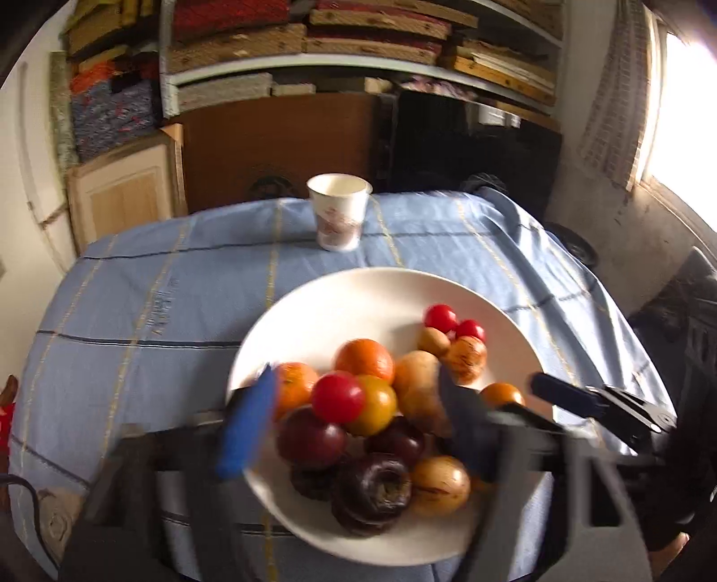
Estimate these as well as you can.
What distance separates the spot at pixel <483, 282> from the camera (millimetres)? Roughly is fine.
328 mm.
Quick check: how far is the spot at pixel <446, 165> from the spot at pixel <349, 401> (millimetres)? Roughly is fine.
1157 mm.
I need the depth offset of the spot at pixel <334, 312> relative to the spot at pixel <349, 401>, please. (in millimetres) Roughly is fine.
125 mm.
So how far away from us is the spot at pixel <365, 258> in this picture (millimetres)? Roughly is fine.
346 mm.
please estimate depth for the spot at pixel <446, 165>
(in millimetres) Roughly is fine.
1035 mm.
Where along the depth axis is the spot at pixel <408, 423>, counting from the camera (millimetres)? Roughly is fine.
156 mm.
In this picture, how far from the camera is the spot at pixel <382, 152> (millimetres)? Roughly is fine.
1039 mm.
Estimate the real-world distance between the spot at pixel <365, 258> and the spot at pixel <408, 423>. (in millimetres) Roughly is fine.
229 mm.
